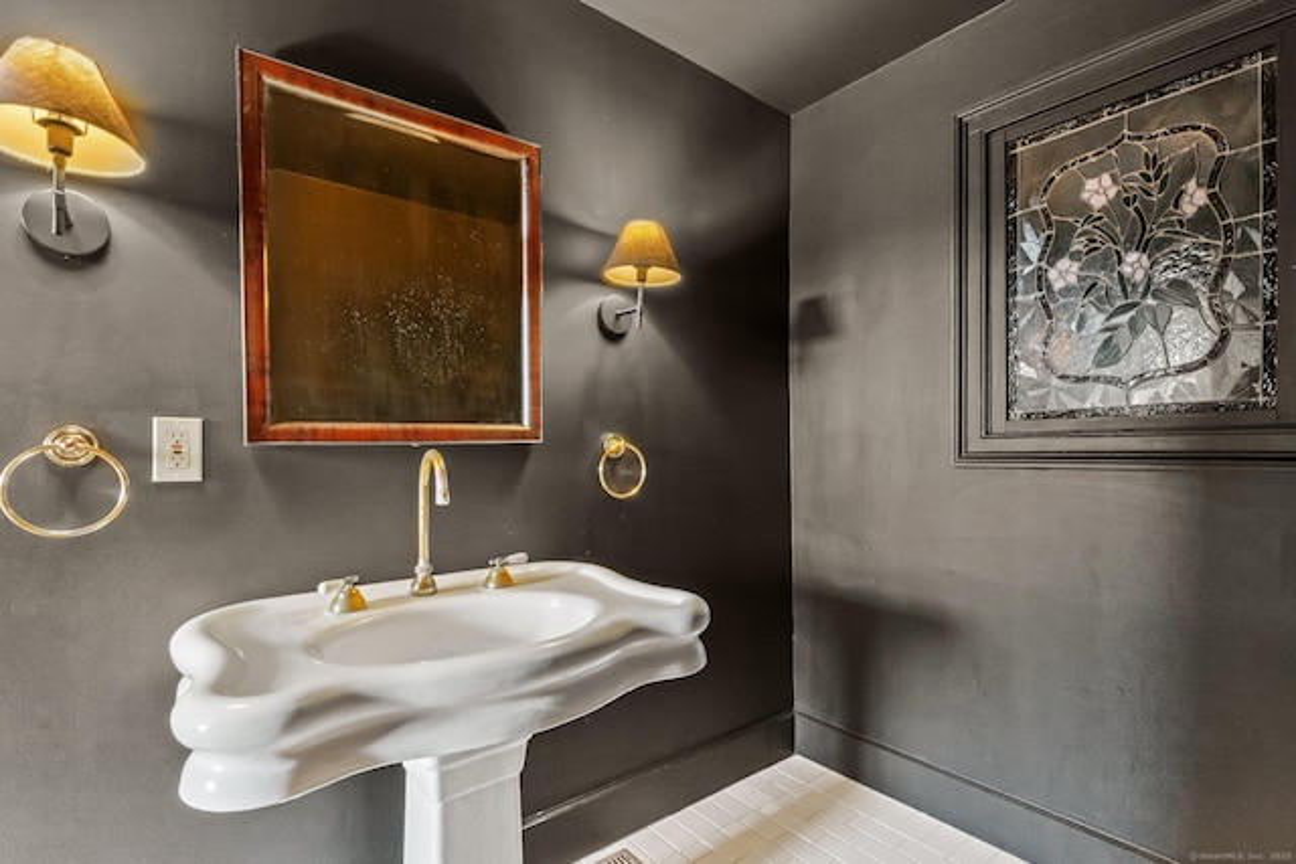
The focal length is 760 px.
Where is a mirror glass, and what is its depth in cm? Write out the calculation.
Position in the image: (385, 270)
Edge pixels: (296, 67), (454, 440)
Size in the image = sqrt((454 - 296)**2 + (440 - 67)**2) = 405 px
Actual size ~ 78.0 cm
Depth = focal length * actual size / size in the image = 760 * 78.0 / 405 = 146.4 cm
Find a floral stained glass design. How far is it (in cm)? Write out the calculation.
Position in the image: (1149, 251)
Edge pixels: (1092, 413), (1209, 69)
Size in the image = sqrt((1209 - 1092)**2 + (413 - 69)**2) = 363 px
Actual size ~ 76.4 cm
Depth = focal length * actual size / size in the image = 760 * 76.4 / 363 = 160.0 cm
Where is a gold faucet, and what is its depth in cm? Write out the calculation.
Position in the image: (442, 498)
Edge pixels: (420, 595), (434, 450)
Size in the image = sqrt((434 - 420)**2 + (595 - 450)**2) = 146 px
Actual size ~ 27.3 cm
Depth = focal length * actual size / size in the image = 760 * 27.3 / 146 = 142.1 cm
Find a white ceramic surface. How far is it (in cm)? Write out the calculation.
Position in the image: (414, 674)
Edge pixels: (171, 723), (709, 614)
Size in the image = sqrt((709 - 171)**2 + (723 - 614)**2) = 549 px
Actual size ~ 78.3 cm
Depth = focal length * actual size / size in the image = 760 * 78.3 / 549 = 108.4 cm
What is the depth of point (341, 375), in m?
1.42
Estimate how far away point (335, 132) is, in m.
1.41
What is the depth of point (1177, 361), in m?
1.55
